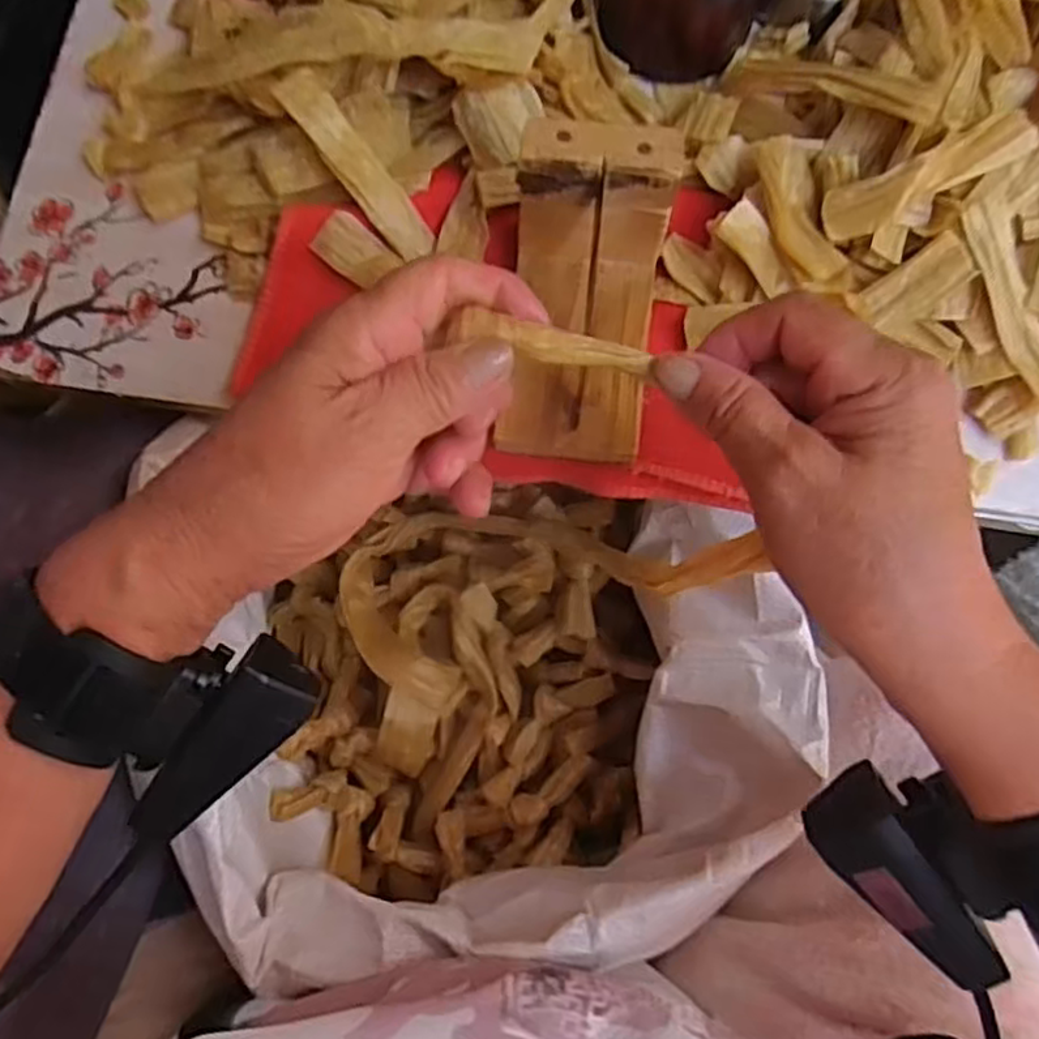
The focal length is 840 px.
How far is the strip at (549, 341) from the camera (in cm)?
26.7
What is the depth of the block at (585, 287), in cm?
32.9
